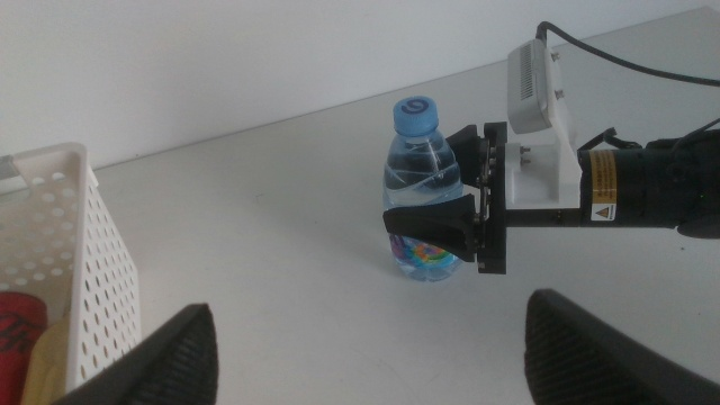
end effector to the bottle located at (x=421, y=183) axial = 25.4 centimeters
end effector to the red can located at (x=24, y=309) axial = 24.5 centimeters
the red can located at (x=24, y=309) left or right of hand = Left
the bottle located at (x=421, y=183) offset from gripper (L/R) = Right 4.1 centimeters
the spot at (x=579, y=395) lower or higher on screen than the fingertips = Lower
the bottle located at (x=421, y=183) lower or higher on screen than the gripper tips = Higher
